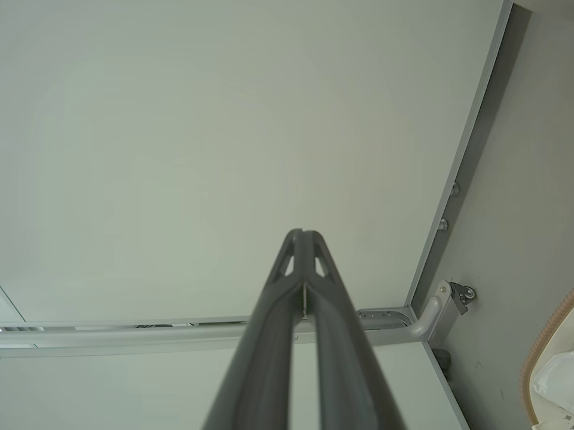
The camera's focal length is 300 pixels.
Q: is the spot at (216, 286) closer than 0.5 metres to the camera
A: no
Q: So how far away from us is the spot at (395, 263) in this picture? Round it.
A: approximately 0.82 metres
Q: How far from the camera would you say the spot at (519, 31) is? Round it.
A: approximately 0.55 metres
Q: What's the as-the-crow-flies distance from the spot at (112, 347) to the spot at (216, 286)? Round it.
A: approximately 0.31 metres
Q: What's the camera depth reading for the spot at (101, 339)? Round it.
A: approximately 0.78 metres
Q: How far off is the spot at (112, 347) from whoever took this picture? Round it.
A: approximately 0.77 metres
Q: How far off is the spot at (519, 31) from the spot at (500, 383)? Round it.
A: approximately 0.74 metres
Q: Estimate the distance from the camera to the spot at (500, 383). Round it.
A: approximately 0.62 metres
